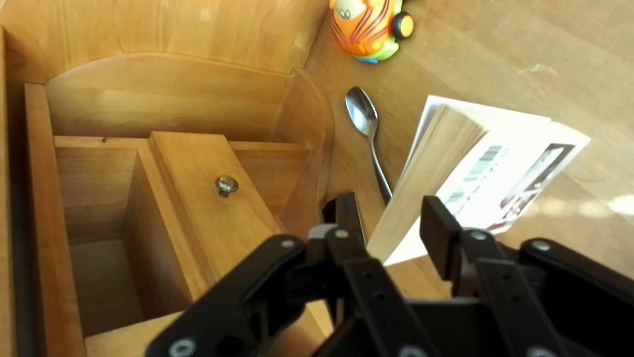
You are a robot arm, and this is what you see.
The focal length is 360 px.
From where the picture was taken, the spoon near column 364, row 116 is about 454mm away.
In camera coordinates, the book near column 477, row 164 has a depth of 197mm.
The depth of point column 412, row 242 is 224mm.
Measured in 3D, the distance from point column 330, row 340 to the spoon near column 364, row 116 is 391mm.
Between point column 399, row 126 and point column 576, row 47, the one lying at greater depth is point column 399, row 126.
Point column 215, row 79 sits 499mm from the camera.
